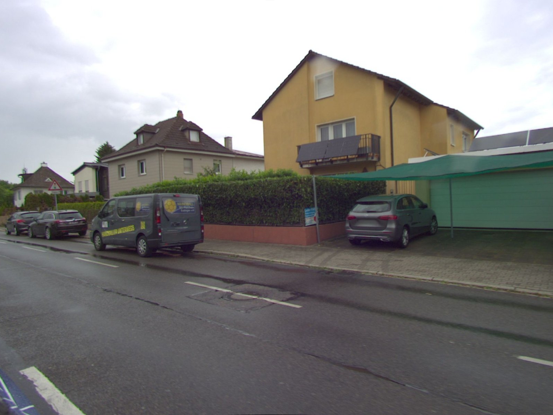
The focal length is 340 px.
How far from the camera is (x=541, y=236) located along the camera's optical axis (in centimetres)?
1106

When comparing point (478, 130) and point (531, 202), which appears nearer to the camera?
point (531, 202)

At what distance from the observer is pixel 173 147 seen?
28978 mm

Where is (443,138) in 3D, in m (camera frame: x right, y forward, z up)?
(9.54, 19.80, 3.85)

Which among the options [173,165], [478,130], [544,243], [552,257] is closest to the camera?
[552,257]

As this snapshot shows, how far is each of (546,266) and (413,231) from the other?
352 cm

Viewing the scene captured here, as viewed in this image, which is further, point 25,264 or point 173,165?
point 173,165

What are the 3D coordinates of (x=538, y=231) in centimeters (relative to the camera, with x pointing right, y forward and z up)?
(905, 1205, -81)

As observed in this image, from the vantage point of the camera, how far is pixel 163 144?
2864cm

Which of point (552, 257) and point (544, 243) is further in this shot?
point (544, 243)

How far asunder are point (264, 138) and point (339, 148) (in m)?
6.31

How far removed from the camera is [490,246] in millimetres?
9803

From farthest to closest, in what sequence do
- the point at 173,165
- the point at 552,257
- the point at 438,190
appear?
the point at 173,165 → the point at 438,190 → the point at 552,257

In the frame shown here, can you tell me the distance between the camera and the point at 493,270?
7349 millimetres

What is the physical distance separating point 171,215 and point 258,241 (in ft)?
11.8

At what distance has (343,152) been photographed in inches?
648

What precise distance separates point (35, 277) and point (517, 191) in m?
15.0

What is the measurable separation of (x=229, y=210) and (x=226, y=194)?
2.43 feet

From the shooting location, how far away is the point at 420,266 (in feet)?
26.6

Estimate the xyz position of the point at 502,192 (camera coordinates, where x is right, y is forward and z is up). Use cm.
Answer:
(821, 1266, 54)

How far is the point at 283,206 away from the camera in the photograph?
1231 cm

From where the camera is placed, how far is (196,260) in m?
10.1

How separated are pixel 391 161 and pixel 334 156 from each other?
296 centimetres
